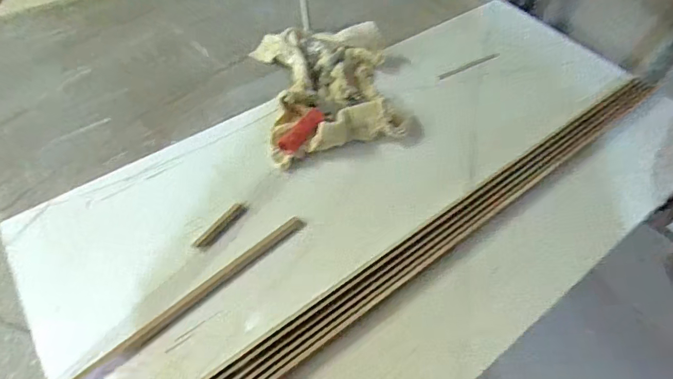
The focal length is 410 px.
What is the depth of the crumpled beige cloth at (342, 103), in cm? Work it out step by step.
Edge pixels: (270, 154), (408, 116)
Physical size ≈ 28.2 cm
Size in the image = sqrt((408 - 270)^2 + (154 - 116)^2) = 143 px
Depth = focal length * physical size / size in the image = 410 * 28.2 / 143 = 80.9 cm
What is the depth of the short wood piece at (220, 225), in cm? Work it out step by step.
Edge pixels: (197, 248), (244, 203)
Physical size ≈ 10.2 cm
Size in the image = sqrt((244 - 197)^2 + (248 - 203)^2) = 65 px
Depth = focal length * physical size / size in the image = 410 * 10.2 / 65 = 64.3 cm
